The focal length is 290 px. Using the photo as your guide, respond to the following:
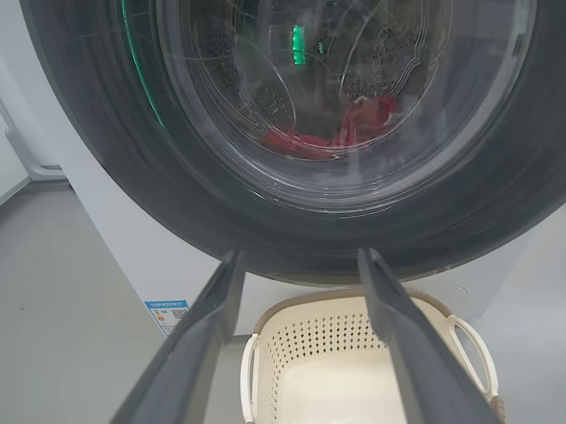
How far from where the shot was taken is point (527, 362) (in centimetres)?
50.9

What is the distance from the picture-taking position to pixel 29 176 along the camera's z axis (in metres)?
0.969

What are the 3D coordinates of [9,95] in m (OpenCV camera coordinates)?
(-0.788, -0.338, 0.839)

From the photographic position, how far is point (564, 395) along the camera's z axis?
0.462m

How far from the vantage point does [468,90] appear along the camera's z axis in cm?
28.3

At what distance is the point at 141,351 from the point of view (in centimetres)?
45.4

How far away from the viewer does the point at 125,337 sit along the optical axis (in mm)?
468

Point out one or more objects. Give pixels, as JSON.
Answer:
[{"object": "door", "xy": [300, 252]}]

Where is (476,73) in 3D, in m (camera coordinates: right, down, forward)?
(0.191, -0.137, 0.274)

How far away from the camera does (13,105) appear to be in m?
0.861

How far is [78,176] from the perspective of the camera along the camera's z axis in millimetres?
324

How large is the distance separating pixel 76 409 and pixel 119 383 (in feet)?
0.192
